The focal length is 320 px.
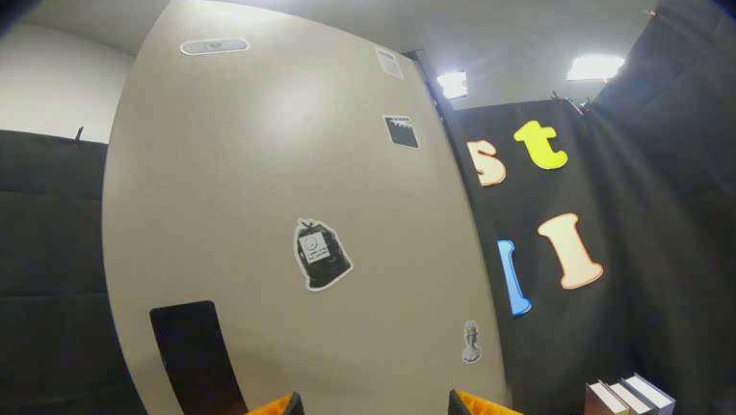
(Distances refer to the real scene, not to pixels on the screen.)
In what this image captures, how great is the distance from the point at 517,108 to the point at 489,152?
0.373 metres

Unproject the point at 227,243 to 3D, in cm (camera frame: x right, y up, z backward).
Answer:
(-7.9, -2.1, -16.0)

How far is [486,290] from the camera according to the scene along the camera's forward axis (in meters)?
0.331

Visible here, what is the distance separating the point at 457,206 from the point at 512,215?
0.809 meters

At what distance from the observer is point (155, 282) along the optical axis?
0.124 metres

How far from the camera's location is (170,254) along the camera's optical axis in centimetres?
13.5

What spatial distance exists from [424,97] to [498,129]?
1.062 meters

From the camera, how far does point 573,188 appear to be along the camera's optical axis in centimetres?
101.1

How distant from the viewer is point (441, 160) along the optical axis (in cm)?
36.3

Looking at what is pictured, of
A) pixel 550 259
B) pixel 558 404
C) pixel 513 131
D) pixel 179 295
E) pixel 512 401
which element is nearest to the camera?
pixel 179 295

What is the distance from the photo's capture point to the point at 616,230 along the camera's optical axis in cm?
83.1

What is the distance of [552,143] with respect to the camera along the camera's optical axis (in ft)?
3.798

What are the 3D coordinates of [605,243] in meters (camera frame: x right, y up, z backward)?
(0.835, -0.100, -0.840)

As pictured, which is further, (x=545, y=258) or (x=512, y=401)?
(x=545, y=258)

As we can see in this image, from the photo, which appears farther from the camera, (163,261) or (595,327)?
(595,327)

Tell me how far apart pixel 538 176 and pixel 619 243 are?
1.447 feet

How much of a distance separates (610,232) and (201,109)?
1.205 meters

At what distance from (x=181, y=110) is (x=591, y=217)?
120.6cm

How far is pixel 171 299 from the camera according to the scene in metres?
0.126

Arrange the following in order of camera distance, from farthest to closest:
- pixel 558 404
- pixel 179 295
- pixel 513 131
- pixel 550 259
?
pixel 513 131
pixel 550 259
pixel 558 404
pixel 179 295

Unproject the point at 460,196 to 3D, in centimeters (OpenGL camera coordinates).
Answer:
(11.1, 1.8, -36.2)

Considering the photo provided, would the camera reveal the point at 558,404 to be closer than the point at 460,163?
No

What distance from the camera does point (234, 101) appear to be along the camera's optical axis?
19.9cm
